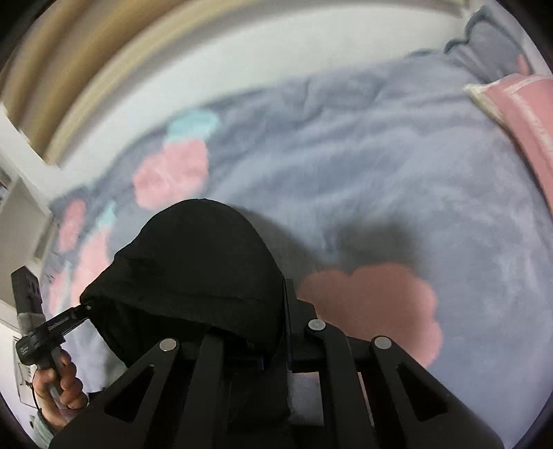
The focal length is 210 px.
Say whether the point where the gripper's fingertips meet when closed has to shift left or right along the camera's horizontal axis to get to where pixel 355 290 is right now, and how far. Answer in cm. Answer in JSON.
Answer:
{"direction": "right", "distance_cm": 7.5}

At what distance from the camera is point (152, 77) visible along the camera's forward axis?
0.342 meters

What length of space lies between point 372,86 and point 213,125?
12.81 inches

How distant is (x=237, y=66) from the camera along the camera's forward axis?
36.5cm

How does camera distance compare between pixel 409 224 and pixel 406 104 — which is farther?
pixel 406 104

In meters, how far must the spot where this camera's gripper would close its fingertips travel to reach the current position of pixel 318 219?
0.130

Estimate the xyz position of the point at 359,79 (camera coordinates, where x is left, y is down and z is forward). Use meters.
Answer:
(-0.155, -0.279, 0.300)

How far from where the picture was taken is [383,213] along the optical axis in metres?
0.214

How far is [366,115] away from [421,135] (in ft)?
0.304

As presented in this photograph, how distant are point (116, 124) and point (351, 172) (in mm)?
626

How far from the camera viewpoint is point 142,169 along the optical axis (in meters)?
0.432

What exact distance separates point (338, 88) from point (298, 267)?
0.325 m

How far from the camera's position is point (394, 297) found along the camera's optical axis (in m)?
0.172

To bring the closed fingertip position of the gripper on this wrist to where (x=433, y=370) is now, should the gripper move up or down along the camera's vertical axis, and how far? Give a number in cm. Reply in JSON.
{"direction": "down", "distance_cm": 9.5}

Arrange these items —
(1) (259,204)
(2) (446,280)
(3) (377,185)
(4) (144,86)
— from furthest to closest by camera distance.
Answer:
1. (4) (144,86)
2. (1) (259,204)
3. (3) (377,185)
4. (2) (446,280)

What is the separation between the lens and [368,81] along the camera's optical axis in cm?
29.3

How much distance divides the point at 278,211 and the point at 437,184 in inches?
8.12

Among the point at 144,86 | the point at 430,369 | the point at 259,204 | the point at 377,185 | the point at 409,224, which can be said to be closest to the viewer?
the point at 430,369

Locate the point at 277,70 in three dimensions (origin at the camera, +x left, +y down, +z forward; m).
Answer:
(-0.002, -0.356, 0.381)

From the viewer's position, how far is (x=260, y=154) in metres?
0.318

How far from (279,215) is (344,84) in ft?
0.926

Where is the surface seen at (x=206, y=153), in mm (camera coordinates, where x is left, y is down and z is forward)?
(131, -142, 369)

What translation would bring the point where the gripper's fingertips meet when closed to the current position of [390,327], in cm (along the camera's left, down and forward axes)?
(-10.3, 5.4, 3.2)

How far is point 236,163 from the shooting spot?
13.06 inches

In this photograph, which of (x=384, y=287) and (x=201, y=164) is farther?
(x=201, y=164)

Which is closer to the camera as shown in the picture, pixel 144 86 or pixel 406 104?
pixel 406 104

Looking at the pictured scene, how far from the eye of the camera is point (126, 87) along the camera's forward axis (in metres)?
0.342
